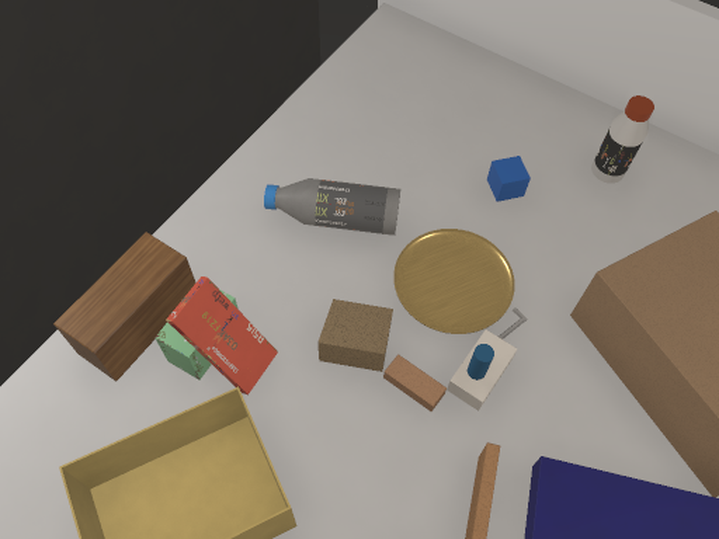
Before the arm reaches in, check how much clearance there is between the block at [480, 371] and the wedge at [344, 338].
7.2 centimeters.
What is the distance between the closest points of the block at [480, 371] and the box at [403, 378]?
0.5 centimeters.
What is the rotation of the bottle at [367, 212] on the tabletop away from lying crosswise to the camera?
8°.
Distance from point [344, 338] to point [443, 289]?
14.6 centimeters.
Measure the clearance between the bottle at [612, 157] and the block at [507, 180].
10.2 centimeters.
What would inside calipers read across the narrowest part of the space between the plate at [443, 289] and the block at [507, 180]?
6.5 centimeters.
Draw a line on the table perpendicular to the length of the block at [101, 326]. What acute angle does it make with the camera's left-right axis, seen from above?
32°.
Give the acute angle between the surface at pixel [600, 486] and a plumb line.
90°.
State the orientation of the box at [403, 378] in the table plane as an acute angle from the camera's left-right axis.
37°.
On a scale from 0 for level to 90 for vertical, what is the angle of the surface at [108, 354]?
90°.
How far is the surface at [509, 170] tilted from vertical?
90°.
